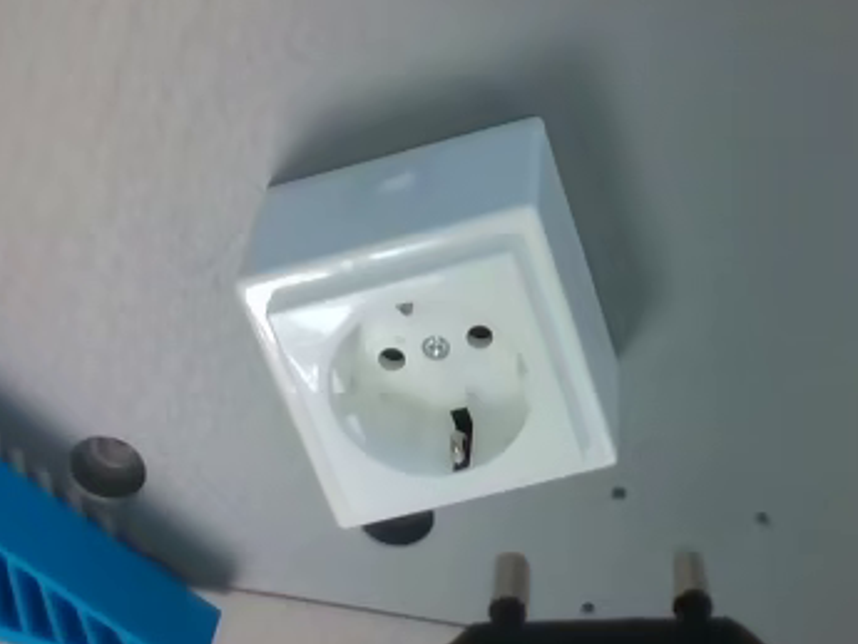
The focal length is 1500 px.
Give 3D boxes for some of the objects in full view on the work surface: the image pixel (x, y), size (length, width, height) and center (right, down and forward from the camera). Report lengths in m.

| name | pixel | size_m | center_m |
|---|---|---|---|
| white power socket | [429, 322] | [0.062, 0.061, 0.051] | [0.004, -0.002, 0.315] |

